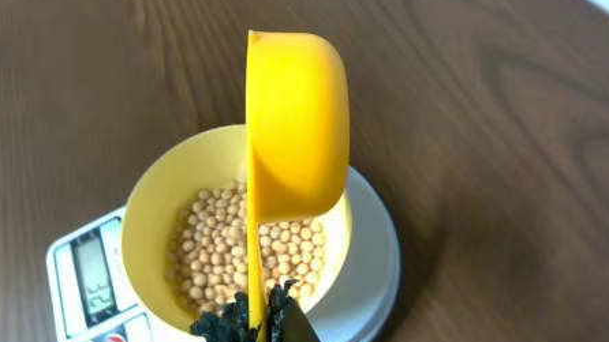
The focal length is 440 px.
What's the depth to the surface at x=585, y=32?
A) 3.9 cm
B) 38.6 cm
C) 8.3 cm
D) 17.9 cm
B)
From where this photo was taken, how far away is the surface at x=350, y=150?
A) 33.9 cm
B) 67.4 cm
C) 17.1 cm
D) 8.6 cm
A)
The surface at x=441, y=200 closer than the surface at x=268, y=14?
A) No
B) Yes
B)
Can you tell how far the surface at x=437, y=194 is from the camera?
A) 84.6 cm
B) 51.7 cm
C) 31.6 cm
C)
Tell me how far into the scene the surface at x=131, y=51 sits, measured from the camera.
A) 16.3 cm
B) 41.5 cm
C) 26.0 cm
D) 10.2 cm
B)
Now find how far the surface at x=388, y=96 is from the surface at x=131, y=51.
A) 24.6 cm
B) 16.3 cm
A)
